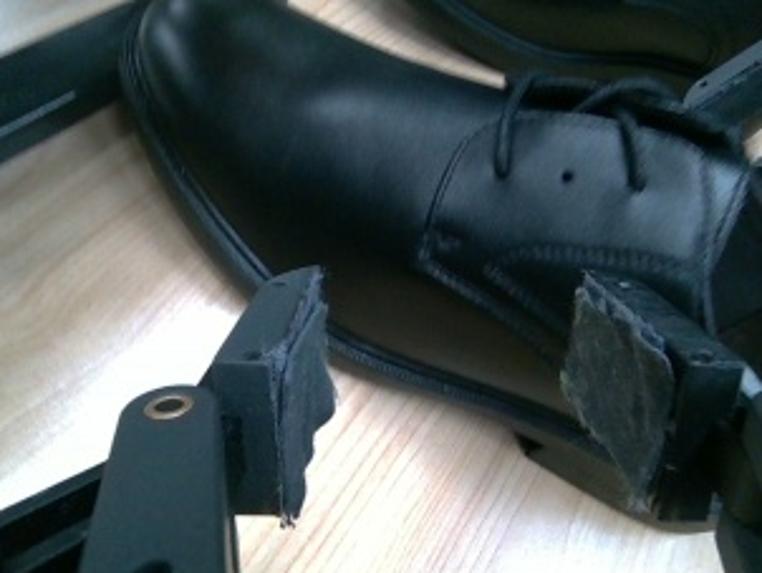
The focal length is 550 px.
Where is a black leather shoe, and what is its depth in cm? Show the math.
Position in the image: (457, 190)
Opposite edges: (440, 391), (608, 86)
Apparent size = √((608 − 440)² + (391 − 86)²) = 348 px
Physical size ≈ 10.5 cm
Depth = focal length × physical size / apparent size = 550 × 10.5 / 348 = 16.6 cm
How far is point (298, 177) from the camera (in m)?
0.165
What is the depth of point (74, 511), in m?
0.067
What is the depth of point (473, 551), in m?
0.179
